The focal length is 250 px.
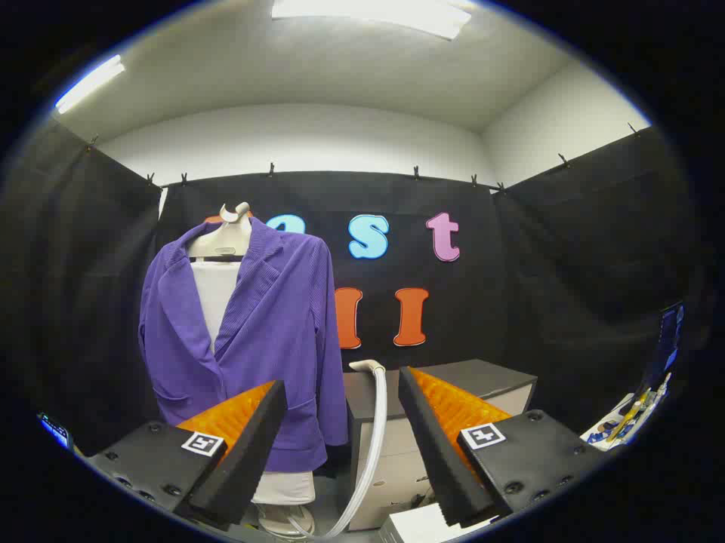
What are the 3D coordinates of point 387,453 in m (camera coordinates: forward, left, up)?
(0.418, -0.070, -0.480)

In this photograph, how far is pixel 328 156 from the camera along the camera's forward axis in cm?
183.3

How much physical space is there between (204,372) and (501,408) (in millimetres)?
718

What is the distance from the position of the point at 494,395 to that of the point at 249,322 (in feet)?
1.997

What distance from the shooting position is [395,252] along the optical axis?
4.060 ft

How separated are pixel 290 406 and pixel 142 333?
0.364m

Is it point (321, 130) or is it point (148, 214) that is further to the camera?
point (321, 130)

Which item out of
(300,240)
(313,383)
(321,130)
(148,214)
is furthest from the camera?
(321,130)

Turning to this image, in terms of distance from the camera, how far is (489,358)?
1201 mm

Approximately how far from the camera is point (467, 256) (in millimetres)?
1295

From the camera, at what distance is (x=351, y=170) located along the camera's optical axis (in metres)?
1.350

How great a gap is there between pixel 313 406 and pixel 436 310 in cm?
94.8

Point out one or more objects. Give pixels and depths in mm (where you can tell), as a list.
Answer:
- white steamer hose (378, 422)
- white box (418, 526)
- purple jacket (266, 332): 415 mm
- white mannequin torso (216, 290): 427 mm

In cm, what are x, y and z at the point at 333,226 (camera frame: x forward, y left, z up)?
(122.3, 14.4, 26.1)

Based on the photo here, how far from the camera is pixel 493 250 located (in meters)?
1.332

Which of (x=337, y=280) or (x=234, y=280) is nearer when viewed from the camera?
(x=234, y=280)

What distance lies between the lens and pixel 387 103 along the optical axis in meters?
2.063

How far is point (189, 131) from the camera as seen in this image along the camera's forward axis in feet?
5.277
